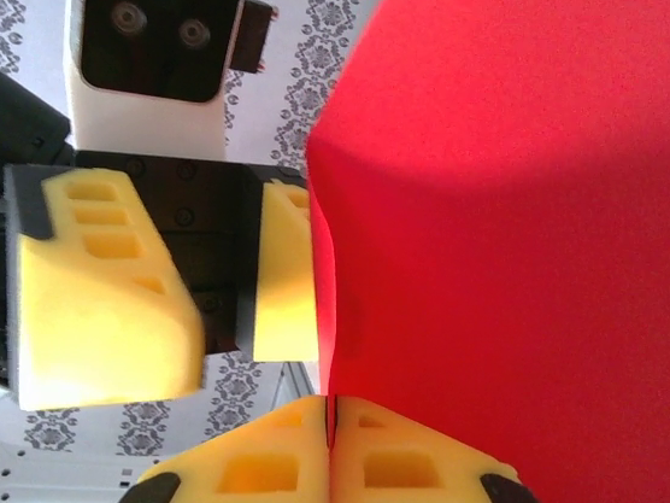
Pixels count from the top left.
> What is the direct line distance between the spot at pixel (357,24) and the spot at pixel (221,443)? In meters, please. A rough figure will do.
Somewhere around 0.69 m.
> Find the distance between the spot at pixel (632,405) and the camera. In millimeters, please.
141 mm.
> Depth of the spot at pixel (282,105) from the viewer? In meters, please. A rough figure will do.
Its depth is about 0.67 m.
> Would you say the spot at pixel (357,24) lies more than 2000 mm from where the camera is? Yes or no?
No.
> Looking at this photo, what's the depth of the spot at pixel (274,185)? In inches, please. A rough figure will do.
About 6 in from the camera.
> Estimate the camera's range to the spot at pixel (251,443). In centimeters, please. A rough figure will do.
It's roughly 7 cm from the lens.
